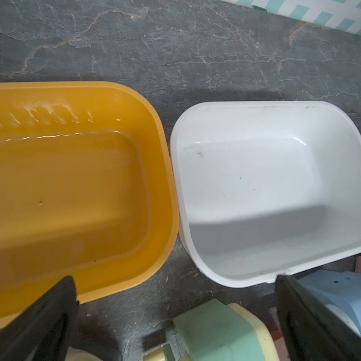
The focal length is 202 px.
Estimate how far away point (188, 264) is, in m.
0.224
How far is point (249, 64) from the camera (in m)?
0.324
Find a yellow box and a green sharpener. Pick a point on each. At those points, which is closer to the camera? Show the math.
Yellow box: at (22, 193), depth ≈ 20.0 cm
Green sharpener: at (216, 331), depth ≈ 15.5 cm
Depths: 15.5 < 20.0
Closer to the camera: green sharpener
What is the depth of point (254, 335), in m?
0.147
